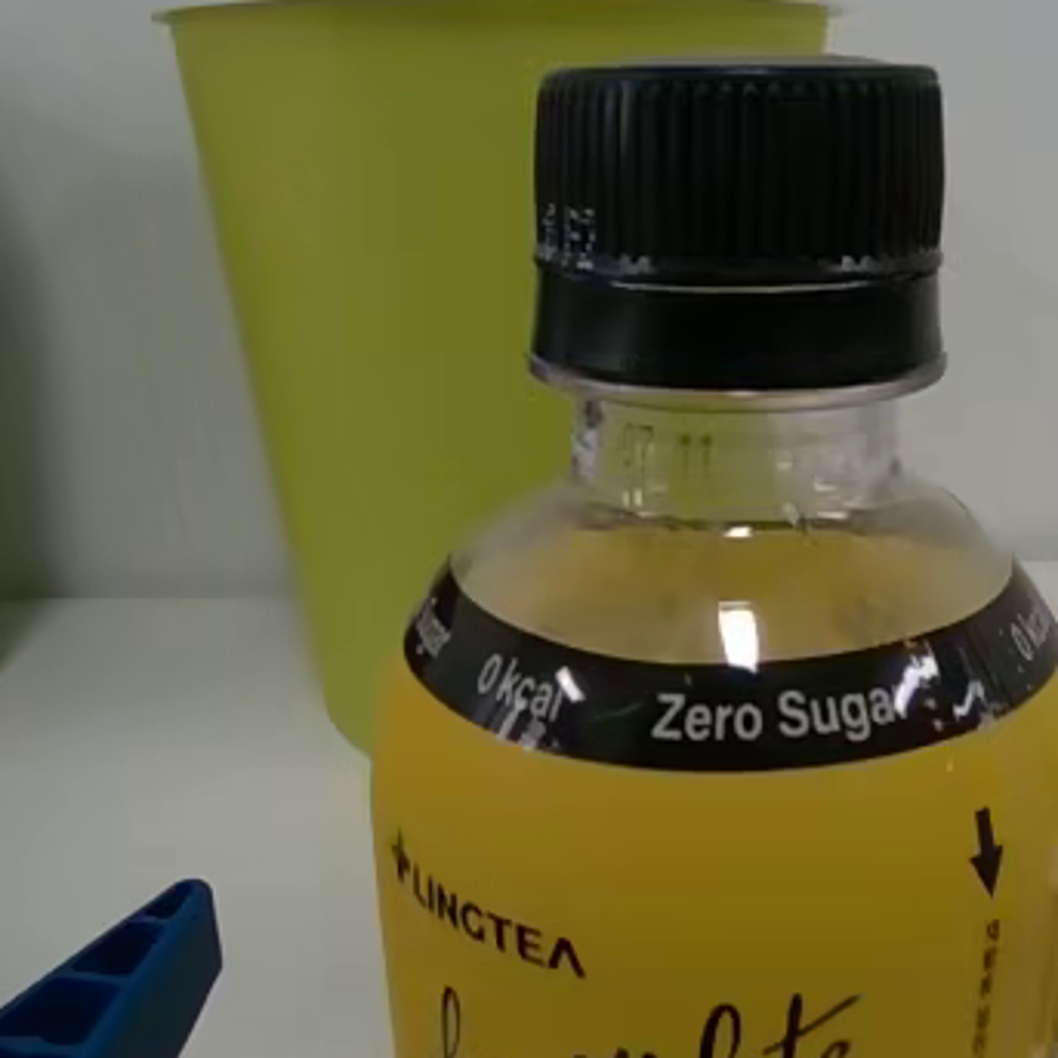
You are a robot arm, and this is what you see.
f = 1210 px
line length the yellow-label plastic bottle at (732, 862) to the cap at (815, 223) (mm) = 42
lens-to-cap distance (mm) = 79
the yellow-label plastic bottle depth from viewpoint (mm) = 79
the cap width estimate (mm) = 29
